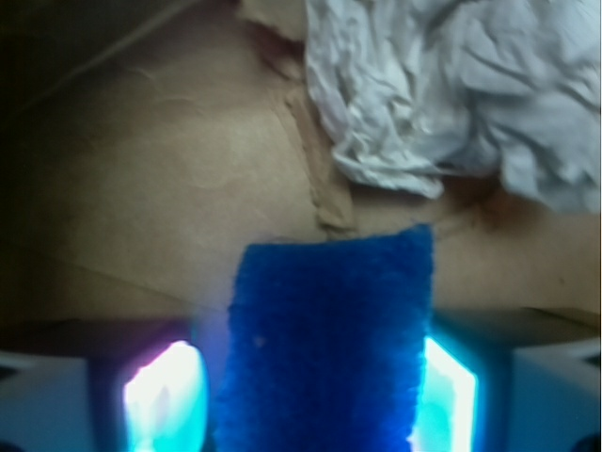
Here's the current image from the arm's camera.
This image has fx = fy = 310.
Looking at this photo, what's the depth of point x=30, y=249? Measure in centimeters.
6.2 cm

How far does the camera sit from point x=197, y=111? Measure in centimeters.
6.1 cm

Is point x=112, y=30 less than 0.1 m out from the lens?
yes

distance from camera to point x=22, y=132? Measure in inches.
2.4 in

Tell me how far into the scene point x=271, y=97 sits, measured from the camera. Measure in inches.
2.4 in

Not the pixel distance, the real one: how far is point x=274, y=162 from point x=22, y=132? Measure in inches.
2.1 in

